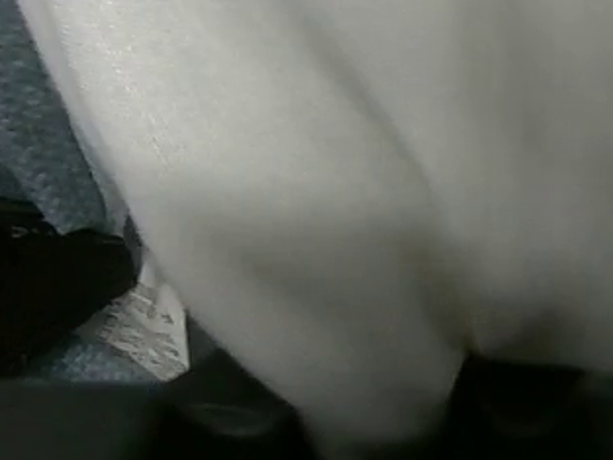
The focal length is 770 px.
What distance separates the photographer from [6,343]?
0.16m

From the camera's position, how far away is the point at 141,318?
0.618ft

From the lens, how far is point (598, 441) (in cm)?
3.3

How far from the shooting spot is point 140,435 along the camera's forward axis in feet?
0.12

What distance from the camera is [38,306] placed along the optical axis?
163 millimetres

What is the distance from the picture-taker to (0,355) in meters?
0.16

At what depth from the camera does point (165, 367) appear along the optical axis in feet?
0.63

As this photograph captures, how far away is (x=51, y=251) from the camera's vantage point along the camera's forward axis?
16.1 centimetres

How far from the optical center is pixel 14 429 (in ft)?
0.12
